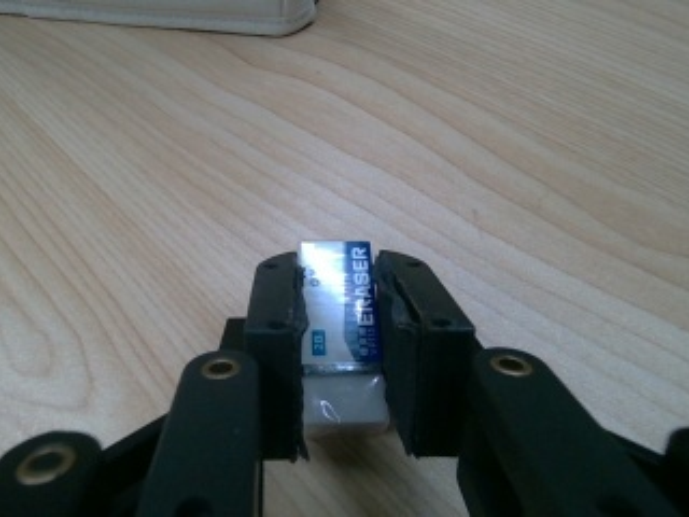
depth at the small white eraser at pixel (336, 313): 9 cm
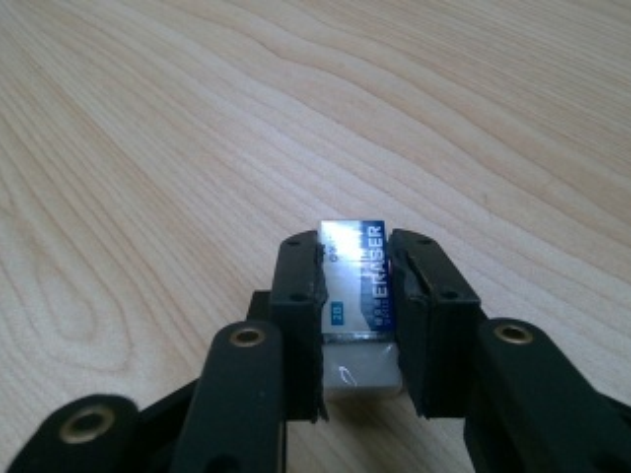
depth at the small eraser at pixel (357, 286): 9 cm
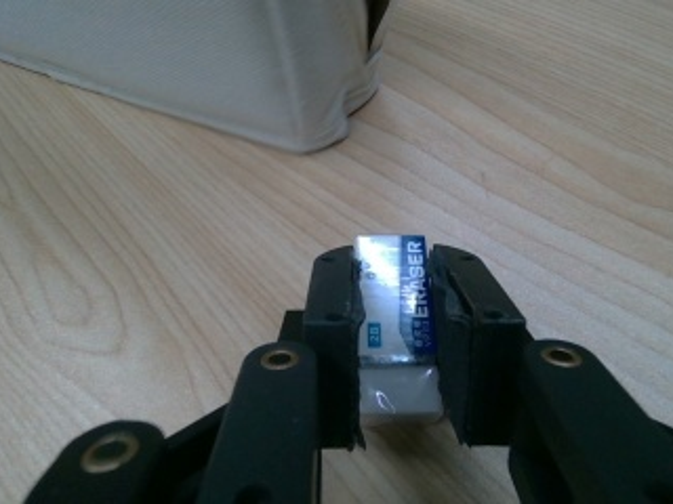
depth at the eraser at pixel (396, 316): 9 cm
